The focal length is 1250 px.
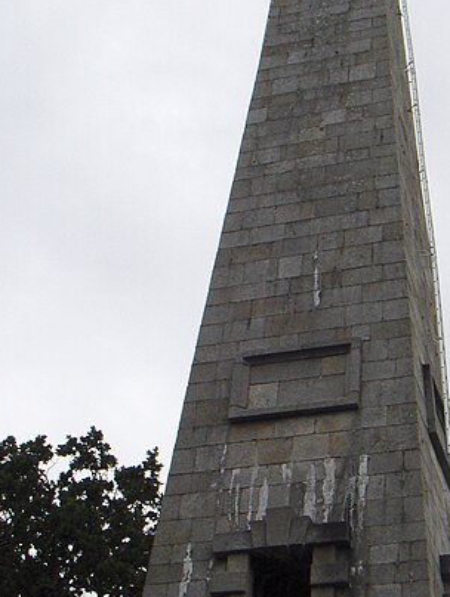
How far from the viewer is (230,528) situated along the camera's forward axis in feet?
50.1

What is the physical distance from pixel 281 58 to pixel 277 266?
4.35 metres

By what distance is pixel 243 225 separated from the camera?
60.6 feet

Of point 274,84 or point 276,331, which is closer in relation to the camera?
point 276,331

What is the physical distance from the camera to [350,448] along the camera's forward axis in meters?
15.5

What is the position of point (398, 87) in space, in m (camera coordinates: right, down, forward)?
(2.78, -3.36, 19.99)

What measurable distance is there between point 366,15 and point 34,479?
36.9 feet

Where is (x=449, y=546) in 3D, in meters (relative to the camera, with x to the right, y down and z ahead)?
(2.94, 3.25, 16.18)

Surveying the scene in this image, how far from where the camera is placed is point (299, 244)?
17.9 metres

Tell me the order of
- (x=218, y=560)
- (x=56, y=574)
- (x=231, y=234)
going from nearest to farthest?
(x=218, y=560) < (x=231, y=234) < (x=56, y=574)

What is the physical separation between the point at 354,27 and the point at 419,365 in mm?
6502

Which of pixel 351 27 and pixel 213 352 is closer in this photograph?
pixel 213 352

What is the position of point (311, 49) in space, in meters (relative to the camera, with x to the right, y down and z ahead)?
(1.40, -4.02, 20.32)

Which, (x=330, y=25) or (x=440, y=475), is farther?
(x=330, y=25)

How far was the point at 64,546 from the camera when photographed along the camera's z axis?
2448 centimetres

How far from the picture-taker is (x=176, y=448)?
1639 centimetres

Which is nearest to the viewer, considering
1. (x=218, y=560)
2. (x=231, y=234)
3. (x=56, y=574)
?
(x=218, y=560)

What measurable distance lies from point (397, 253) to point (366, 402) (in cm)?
243

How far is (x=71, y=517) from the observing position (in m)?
24.4

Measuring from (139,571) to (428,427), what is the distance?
959cm

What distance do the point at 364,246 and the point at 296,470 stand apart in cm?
365

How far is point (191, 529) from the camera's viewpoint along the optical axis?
15.5m

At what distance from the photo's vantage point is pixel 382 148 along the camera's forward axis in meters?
18.5
